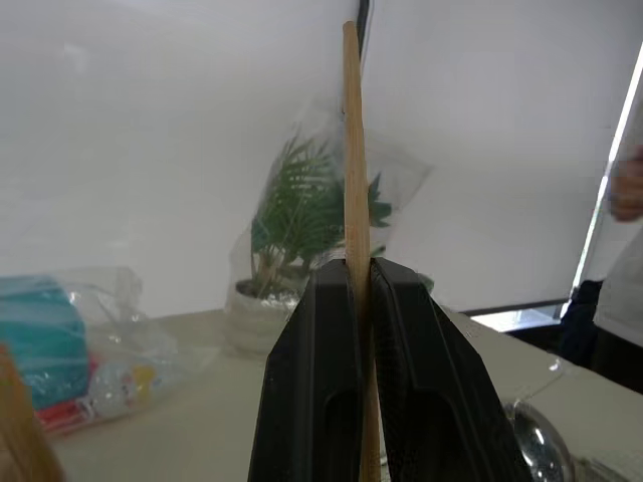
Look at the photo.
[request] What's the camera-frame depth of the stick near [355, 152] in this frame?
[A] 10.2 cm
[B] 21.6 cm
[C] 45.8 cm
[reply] A
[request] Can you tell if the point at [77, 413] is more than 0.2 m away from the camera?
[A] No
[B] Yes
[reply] B
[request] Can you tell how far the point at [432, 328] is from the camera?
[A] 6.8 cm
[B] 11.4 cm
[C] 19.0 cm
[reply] A
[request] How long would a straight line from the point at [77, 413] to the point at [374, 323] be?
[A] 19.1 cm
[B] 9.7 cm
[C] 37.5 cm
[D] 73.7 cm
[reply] C
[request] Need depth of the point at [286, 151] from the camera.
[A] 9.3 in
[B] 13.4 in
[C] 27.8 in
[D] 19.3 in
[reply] D
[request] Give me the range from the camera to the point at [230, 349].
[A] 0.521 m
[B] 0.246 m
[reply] A
